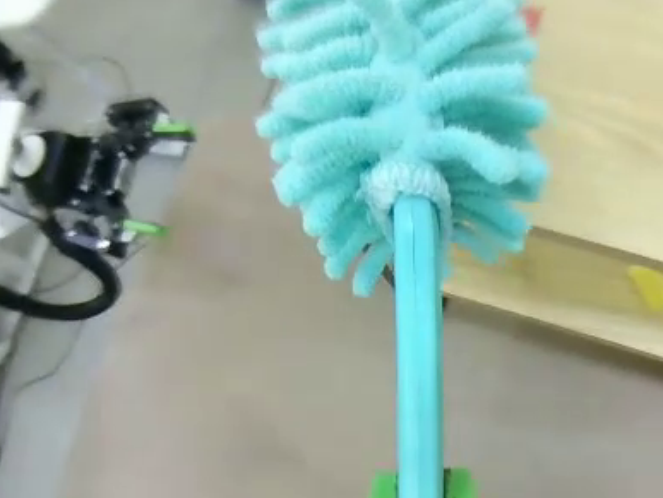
- How far from the camera would you say the surface at <341, 401> is?
- approximately 25.3 in
- How far does the teal duster at <398, 72> lie from the point of view of this shot?
- approximately 5.3 in
- I need to know which of the surface at <149, 110> and the surface at <93, 105> is farther from the camera.
- the surface at <93, 105>
